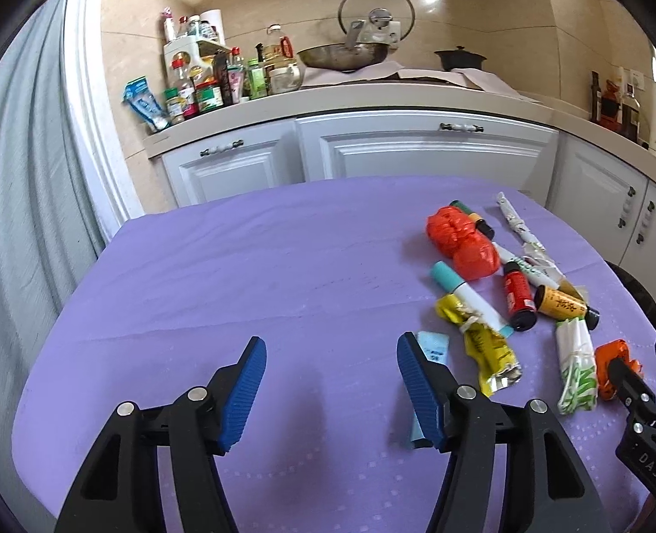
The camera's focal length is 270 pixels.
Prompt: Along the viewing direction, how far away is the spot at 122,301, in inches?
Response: 10.0in

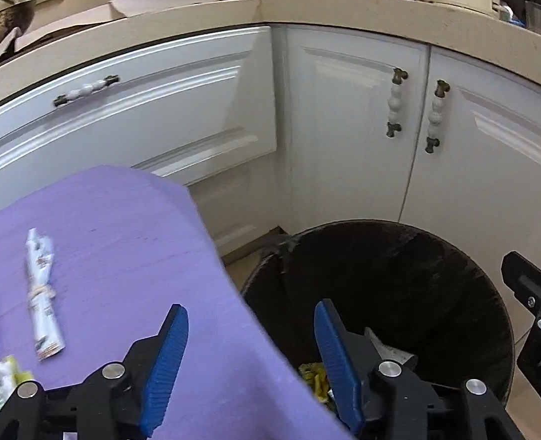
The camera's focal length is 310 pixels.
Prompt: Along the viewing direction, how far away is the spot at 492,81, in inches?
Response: 11.8in

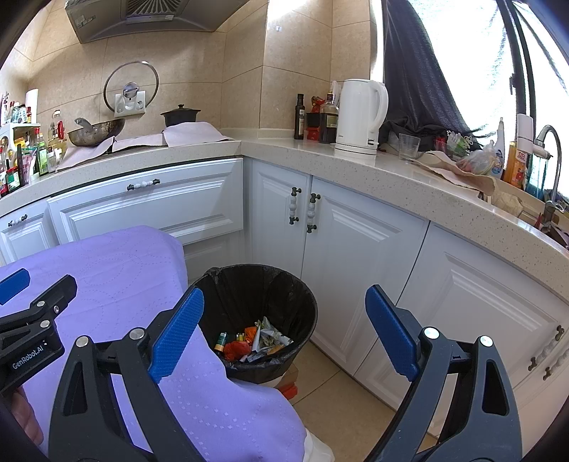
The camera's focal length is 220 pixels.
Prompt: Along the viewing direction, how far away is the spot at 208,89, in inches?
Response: 43.3in

